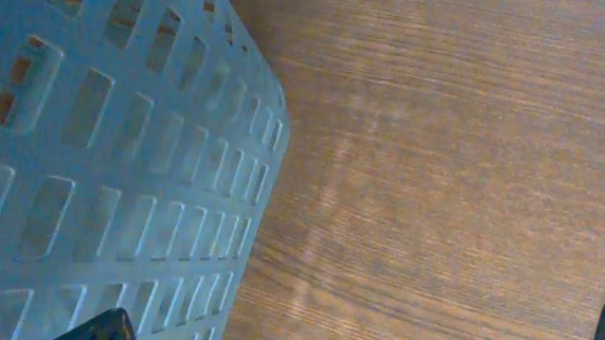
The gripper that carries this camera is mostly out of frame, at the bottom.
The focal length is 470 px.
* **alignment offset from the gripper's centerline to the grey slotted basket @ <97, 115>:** left by 9 cm and up by 2 cm
